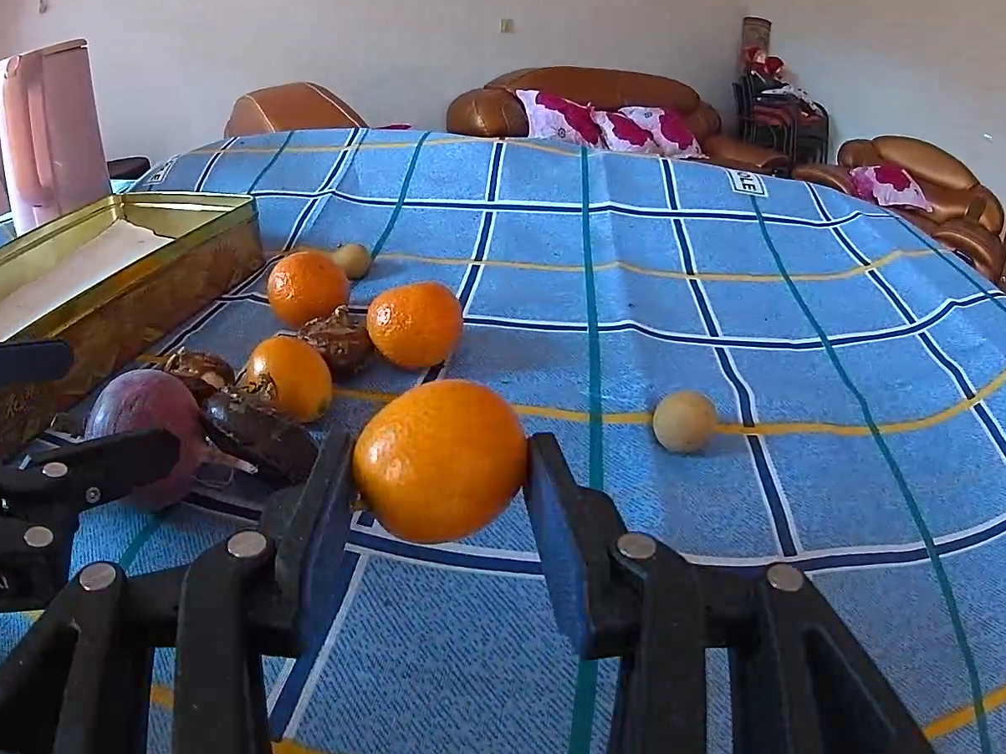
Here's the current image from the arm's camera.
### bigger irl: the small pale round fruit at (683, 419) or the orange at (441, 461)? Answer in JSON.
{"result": "orange"}

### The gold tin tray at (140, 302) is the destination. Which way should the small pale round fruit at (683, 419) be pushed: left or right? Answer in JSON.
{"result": "left"}

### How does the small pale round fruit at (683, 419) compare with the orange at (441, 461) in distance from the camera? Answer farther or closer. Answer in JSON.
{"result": "farther"}

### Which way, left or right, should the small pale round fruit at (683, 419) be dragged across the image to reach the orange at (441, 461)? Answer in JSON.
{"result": "left"}

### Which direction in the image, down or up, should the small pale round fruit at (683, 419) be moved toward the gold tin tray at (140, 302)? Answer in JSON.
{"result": "up"}

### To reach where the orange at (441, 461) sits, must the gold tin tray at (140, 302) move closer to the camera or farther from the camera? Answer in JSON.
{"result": "closer"}

